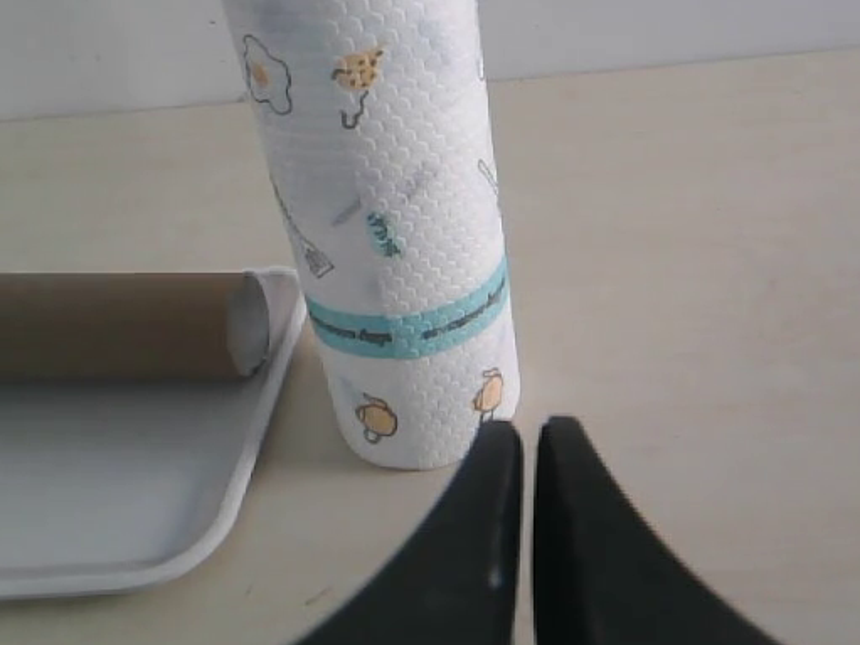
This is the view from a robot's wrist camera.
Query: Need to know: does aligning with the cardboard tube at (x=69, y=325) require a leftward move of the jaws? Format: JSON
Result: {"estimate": true}
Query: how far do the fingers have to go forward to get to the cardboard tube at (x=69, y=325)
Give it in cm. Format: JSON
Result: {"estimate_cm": 23.9}
